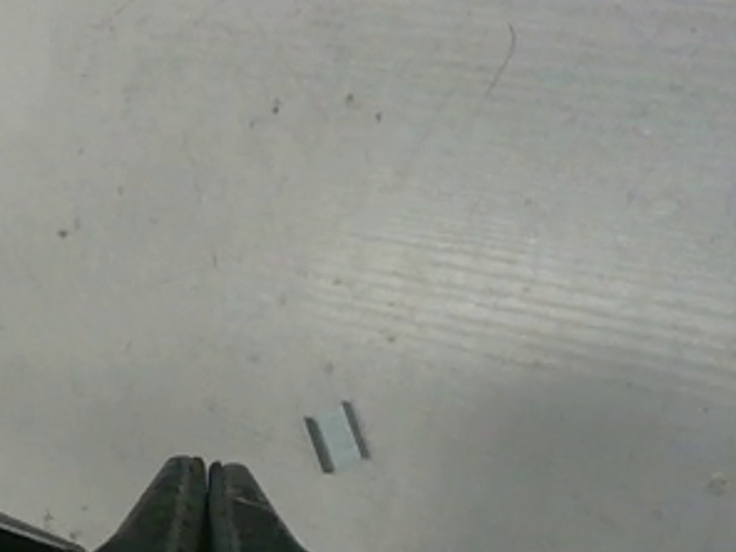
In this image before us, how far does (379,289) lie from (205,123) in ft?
0.27

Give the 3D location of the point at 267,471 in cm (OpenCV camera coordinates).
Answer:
(-3.0, 5.7, 28.3)

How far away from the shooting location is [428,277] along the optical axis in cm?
27.9

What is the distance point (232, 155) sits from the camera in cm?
30.7

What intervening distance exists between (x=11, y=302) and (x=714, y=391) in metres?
0.22

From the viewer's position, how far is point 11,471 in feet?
1.03

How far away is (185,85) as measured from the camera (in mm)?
318

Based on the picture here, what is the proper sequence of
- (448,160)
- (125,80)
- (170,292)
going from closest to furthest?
1. (448,160)
2. (170,292)
3. (125,80)

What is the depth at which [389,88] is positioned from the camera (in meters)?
0.29

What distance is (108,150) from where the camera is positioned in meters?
0.32

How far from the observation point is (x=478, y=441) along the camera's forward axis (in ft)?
0.87

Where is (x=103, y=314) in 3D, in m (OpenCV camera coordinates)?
(-0.087, 0.012, 0.313)

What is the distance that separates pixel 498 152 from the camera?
0.28 metres

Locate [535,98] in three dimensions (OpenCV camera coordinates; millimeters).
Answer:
(44, -47, 278)

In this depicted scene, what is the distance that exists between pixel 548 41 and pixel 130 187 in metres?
0.14

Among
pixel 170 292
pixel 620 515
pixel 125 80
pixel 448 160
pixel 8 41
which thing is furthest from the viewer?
pixel 8 41

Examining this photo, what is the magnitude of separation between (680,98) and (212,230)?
0.14 metres

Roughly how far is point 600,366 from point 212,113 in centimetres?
14.2

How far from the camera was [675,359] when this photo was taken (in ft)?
0.83

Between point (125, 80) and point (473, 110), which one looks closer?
point (473, 110)

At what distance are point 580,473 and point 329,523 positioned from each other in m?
0.07

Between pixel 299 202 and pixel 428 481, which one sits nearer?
pixel 428 481

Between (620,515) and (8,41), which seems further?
(8,41)
